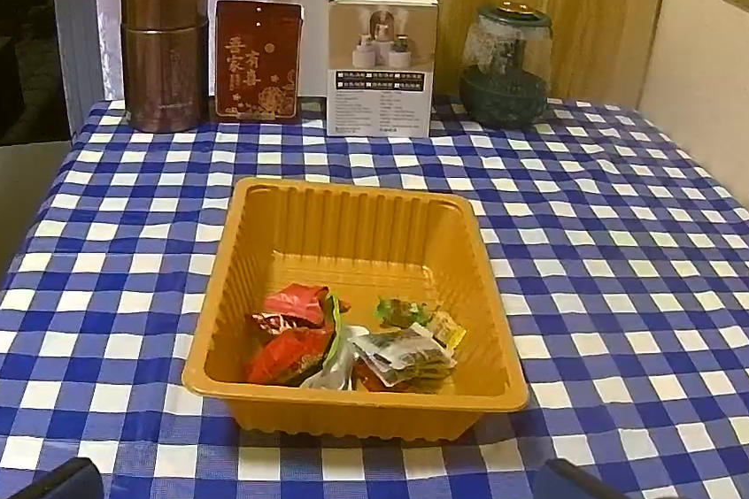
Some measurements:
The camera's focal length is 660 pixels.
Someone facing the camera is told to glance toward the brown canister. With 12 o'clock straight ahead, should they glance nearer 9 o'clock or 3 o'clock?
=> 3 o'clock
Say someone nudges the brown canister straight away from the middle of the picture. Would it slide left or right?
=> left
